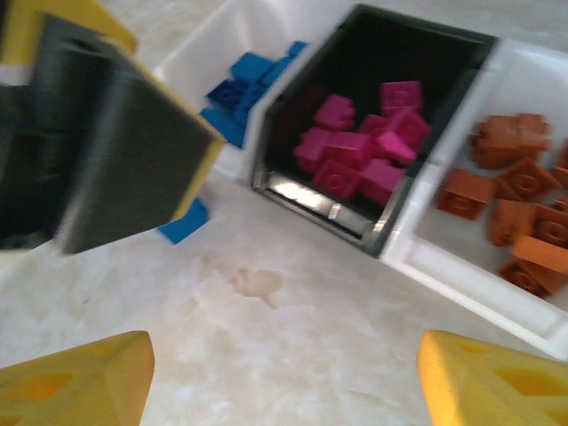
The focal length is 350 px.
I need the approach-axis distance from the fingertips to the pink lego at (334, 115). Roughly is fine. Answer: 24cm.
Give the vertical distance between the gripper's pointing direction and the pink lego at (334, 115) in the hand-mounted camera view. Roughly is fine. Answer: Up by 2cm.
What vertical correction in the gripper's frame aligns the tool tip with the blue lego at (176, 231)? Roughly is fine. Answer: Down by 7cm.
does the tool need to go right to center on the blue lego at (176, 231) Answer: No.
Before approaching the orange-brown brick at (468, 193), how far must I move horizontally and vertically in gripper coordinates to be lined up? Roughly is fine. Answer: Right by 13cm; down by 2cm.
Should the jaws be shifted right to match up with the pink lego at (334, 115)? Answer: Yes.
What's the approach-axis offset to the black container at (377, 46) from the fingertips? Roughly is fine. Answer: 28cm.
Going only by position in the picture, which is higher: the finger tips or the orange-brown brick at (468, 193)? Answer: The orange-brown brick at (468, 193).
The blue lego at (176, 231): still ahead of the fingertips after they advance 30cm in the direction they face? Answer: No.
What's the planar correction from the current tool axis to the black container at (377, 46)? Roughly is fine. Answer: Right by 8cm; up by 7cm.
